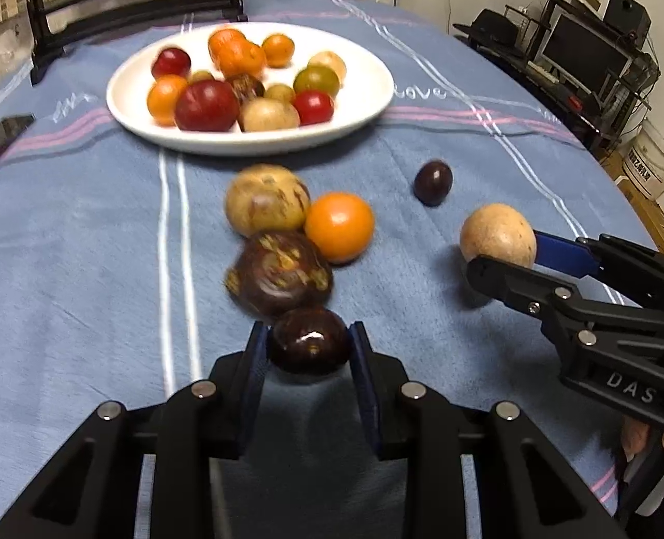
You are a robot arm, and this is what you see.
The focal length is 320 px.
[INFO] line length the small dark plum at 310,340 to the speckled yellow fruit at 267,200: 0.075 metres
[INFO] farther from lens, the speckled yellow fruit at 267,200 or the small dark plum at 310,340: the speckled yellow fruit
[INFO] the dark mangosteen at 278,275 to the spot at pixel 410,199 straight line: 0.118 metres
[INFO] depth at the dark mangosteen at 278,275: 0.133 metres
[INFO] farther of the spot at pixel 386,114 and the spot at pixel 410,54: the spot at pixel 410,54
